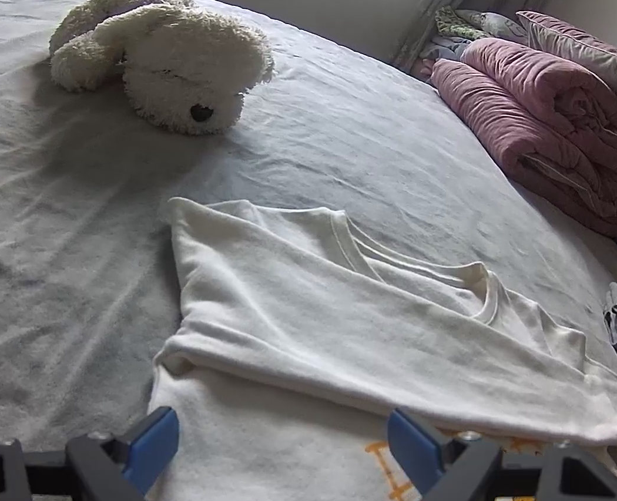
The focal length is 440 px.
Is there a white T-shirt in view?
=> Yes
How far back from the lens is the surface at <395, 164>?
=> 52.9 centimetres
